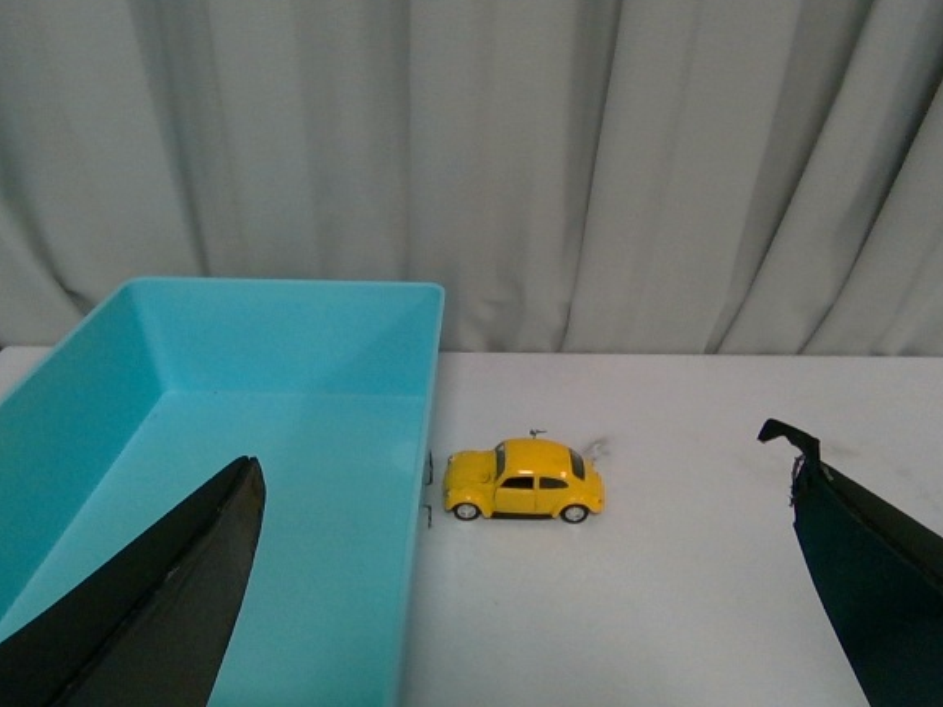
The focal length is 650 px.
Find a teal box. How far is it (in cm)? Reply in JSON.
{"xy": [187, 376], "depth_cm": 52.9}
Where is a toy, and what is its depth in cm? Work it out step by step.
Position in the image: (528, 477)
Endpoints: (445, 473), (600, 478)
Size in the image = sqrt((600 - 445)^2 + (478 - 473)^2) = 155 px
True size ≈ 10.2 cm
Depth = focal length * true size / size in the image = 650 * 10.2 / 155 = 42.8 cm
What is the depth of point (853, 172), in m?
0.481
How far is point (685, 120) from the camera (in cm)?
44.9
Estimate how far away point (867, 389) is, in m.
0.557
